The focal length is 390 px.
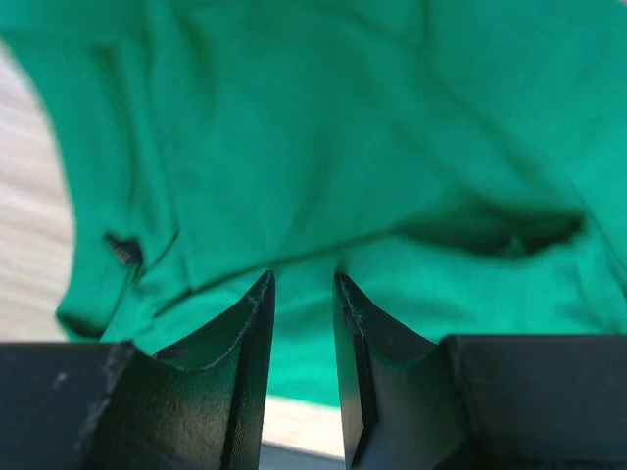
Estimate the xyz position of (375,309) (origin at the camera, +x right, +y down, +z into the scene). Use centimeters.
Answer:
(1.7, 2.0, 10.5)

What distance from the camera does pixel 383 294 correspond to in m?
0.152

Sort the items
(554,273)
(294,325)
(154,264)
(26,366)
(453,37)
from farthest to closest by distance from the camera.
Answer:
(294,325), (154,264), (554,273), (453,37), (26,366)

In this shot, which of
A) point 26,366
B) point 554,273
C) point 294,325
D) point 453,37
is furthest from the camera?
point 294,325

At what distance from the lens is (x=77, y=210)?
139mm

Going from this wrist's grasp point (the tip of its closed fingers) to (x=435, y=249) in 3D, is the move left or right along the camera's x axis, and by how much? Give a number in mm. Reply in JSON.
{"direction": "right", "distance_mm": 45}

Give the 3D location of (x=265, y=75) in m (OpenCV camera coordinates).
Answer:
(-0.013, -0.044, 0.104)

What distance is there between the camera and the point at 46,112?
0.381ft

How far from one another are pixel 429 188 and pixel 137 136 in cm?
9.2

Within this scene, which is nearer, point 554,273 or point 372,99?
point 372,99

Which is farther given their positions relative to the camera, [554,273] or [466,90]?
[554,273]

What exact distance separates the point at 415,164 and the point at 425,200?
14mm

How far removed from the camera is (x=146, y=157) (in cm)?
12.2

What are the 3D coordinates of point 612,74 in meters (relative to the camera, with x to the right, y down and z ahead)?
(0.075, -0.041, 0.095)

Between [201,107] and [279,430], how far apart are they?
0.226 meters

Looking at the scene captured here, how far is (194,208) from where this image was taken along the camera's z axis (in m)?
0.133

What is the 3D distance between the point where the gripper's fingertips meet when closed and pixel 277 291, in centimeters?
1.4

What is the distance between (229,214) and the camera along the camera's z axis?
0.135 m

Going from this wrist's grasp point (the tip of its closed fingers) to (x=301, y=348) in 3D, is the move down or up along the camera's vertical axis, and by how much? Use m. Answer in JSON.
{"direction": "down", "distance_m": 0.035}

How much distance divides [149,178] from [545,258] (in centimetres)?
13.2

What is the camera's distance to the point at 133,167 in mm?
125

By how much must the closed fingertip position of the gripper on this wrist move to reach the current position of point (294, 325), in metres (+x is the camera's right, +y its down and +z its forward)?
(-0.006, 0.021, 0.022)

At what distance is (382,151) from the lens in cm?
11.5

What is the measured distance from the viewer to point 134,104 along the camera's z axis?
4.40 inches

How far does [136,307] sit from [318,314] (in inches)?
3.03

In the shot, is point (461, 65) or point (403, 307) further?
point (403, 307)

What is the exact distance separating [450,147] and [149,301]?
0.422 ft
